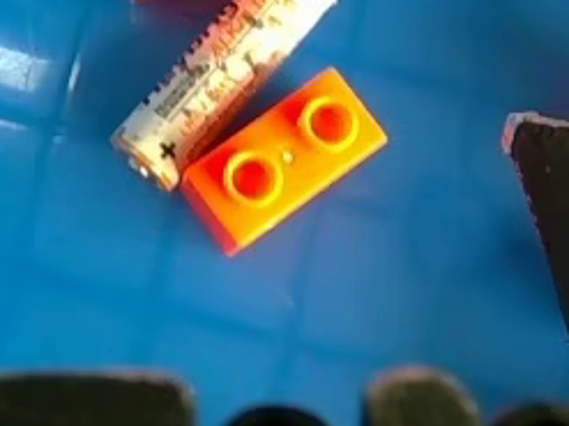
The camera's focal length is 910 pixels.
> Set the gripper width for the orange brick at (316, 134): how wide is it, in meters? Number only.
0.015
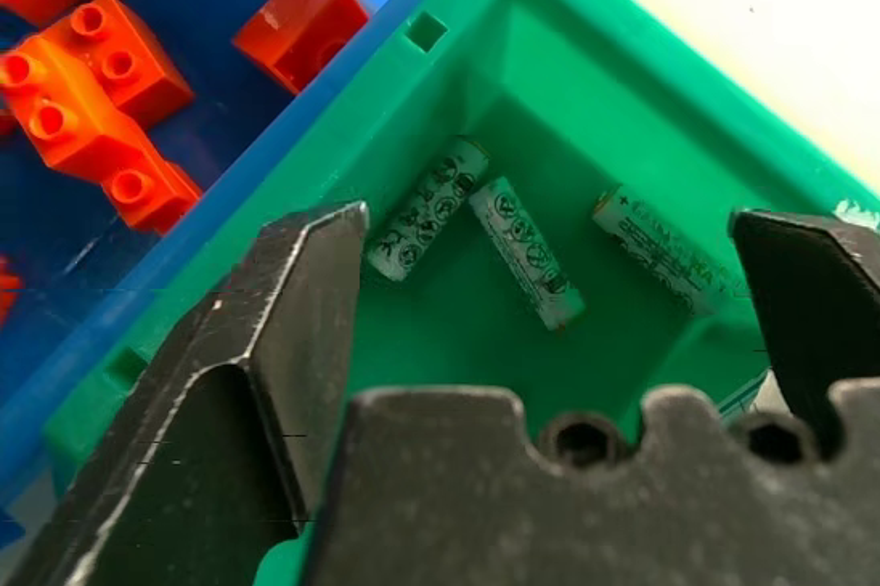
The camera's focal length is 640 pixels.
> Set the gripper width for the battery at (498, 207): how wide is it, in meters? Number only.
0.012
